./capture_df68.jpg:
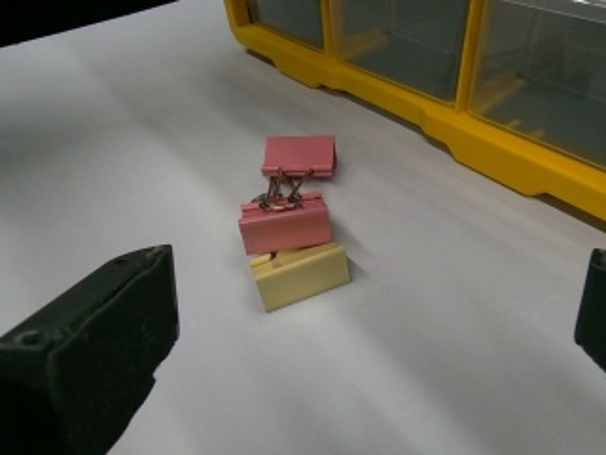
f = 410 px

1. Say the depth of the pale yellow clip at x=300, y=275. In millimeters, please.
about 183mm
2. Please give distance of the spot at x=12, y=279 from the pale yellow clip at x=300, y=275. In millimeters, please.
about 158mm
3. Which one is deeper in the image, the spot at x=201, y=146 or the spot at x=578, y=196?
the spot at x=201, y=146
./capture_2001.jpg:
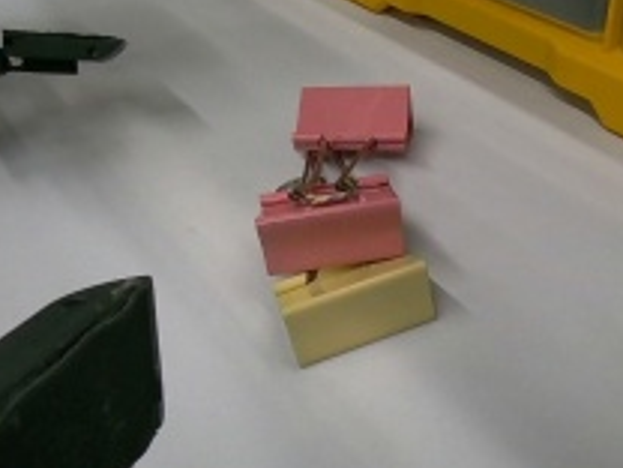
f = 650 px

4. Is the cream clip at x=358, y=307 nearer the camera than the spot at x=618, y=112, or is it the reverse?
the cream clip at x=358, y=307
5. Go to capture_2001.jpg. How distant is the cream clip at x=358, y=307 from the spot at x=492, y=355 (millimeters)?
about 40mm
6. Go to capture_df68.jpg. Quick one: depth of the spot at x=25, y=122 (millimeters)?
about 358mm
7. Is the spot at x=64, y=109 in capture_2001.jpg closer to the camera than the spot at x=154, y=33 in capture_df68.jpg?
yes
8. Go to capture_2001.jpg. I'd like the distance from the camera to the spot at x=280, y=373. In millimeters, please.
about 185mm
